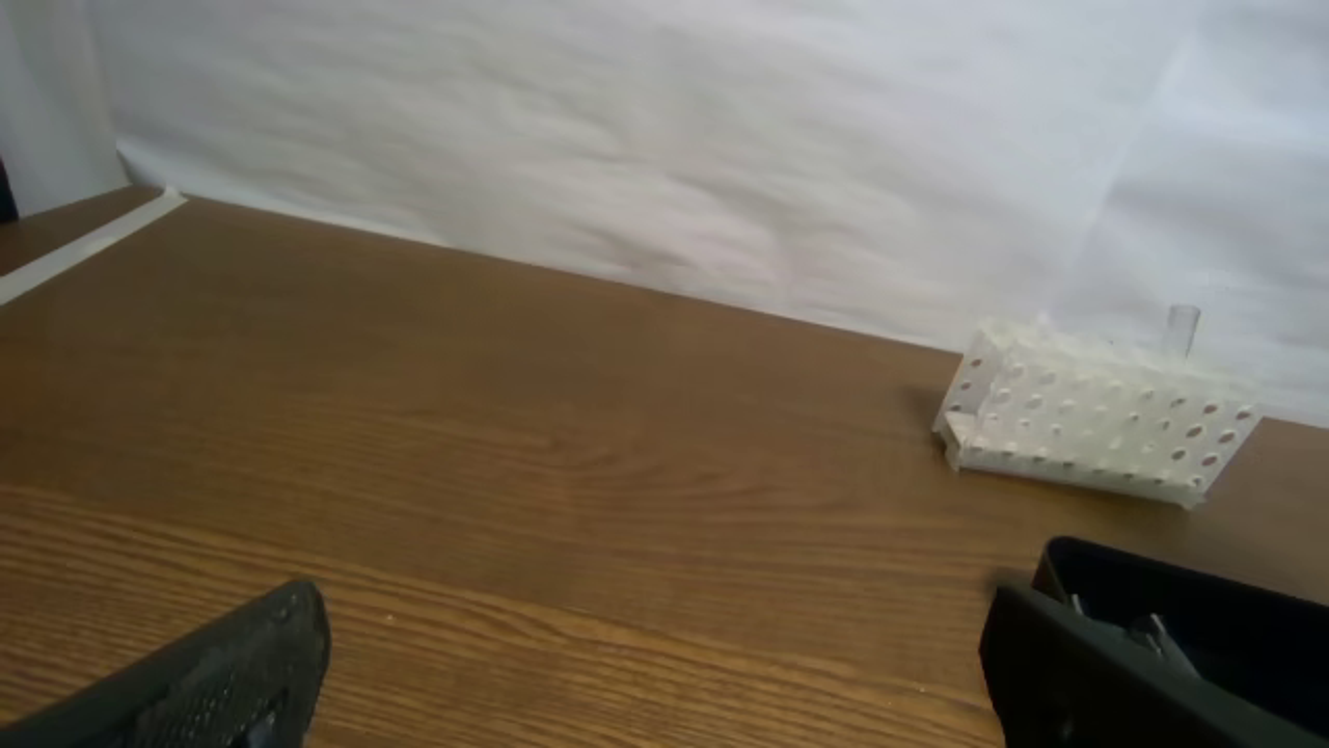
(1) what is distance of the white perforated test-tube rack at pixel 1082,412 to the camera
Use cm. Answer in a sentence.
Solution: From the viewpoint of this photo, the white perforated test-tube rack at pixel 1082,412 is 44.0 centimetres away.
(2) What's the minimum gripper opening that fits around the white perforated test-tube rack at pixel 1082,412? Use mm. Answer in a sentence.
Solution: The width of the white perforated test-tube rack at pixel 1082,412 is 98 millimetres.
